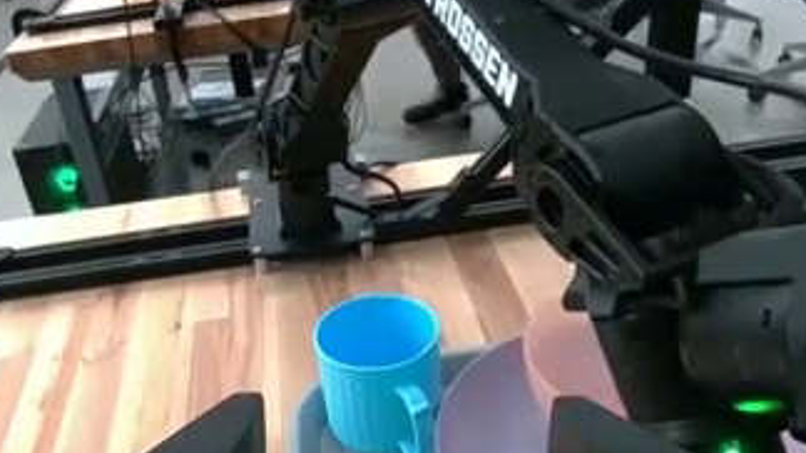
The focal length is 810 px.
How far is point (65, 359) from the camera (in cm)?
72.2
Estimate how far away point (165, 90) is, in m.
2.622
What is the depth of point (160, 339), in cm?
73.3
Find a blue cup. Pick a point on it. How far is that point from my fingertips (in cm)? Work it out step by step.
Where the fingertips would meet: pixel (420, 439), depth ≈ 11.0 cm
Blue cup: pixel (379, 372), depth ≈ 51.6 cm
Forward = object depth - fingertip depth = 51.6 - 11.0 = 40.6 cm
Right of the fingertips ≈ 1.1 cm
Down from the fingertips ≈ 2.8 cm
Total distance = √(forward² + right² + down²) = √(40.6² + 1.1² + 2.8²) = 40.7 cm
